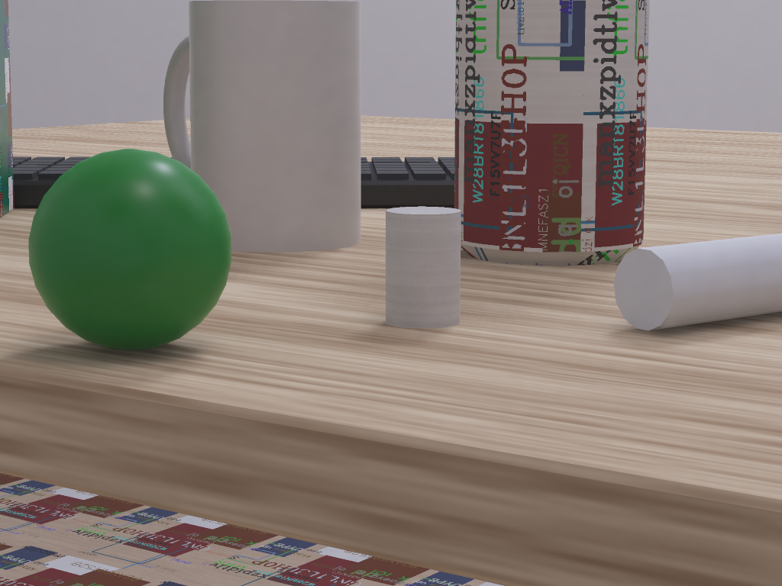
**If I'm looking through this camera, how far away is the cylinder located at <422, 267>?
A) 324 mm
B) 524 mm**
B

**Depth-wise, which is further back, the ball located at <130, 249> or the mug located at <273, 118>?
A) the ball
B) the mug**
B

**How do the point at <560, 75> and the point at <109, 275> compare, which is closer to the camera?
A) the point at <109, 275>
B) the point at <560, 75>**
A

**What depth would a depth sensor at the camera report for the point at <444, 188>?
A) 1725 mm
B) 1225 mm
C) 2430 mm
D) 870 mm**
D

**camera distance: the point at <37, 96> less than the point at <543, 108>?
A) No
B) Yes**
A

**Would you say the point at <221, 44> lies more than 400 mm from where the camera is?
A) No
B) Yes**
B

